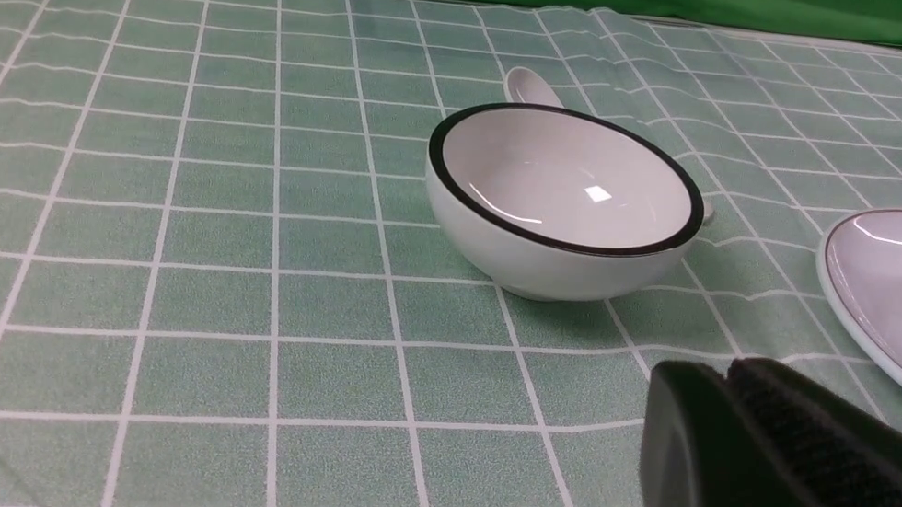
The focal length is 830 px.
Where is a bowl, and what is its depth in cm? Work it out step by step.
Pixel: (564, 202)
Opposite edges: (429, 198), (702, 206)
Size in the image = √((702 - 429)² + (206 - 198)²) = 273 px
Real size ≈ 11.1 cm
Depth = focal length · real size / size in the image = 830 · 11.1 / 273 = 33.7 cm
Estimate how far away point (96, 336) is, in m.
0.30
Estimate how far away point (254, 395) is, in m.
0.29
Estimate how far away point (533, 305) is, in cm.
35.1
